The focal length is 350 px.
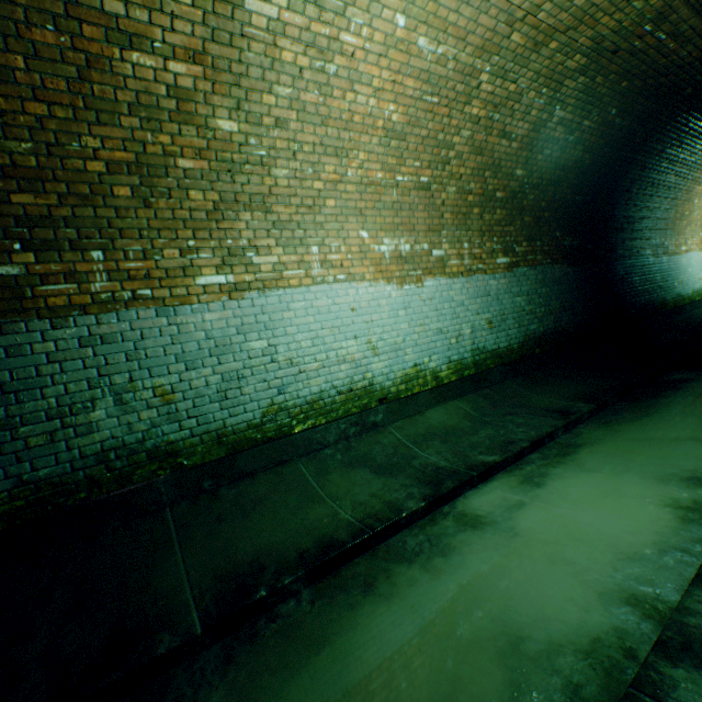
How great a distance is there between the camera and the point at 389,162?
462 centimetres

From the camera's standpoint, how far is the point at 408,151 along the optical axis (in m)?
4.70

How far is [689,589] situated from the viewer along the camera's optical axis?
1.66m

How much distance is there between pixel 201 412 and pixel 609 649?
3.35 m

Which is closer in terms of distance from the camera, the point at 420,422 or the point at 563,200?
the point at 420,422

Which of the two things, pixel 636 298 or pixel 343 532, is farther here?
pixel 636 298

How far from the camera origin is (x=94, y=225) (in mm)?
3094

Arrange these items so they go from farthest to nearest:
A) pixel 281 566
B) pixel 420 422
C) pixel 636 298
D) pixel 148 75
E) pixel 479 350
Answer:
pixel 636 298, pixel 479 350, pixel 420 422, pixel 148 75, pixel 281 566

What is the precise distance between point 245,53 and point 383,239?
2.47 m

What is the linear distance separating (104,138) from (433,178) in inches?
158

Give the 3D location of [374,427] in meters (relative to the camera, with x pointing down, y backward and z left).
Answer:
(0.97, -4.45, -0.30)

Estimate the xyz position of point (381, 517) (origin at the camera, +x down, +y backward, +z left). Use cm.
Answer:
(137, -289, -25)

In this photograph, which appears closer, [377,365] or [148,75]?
[148,75]

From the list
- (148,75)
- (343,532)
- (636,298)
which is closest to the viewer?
(343,532)

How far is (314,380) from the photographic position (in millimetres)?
4180

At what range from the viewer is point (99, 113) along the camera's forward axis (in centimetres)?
291

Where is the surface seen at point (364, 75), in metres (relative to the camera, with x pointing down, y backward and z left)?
(-3.00, -3.82, -0.15)

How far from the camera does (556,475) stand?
3.27m

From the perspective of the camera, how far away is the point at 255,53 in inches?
127

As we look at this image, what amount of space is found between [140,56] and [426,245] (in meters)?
3.82

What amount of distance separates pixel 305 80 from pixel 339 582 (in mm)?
4511

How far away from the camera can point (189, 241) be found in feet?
11.5

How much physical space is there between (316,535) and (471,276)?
4.66 m
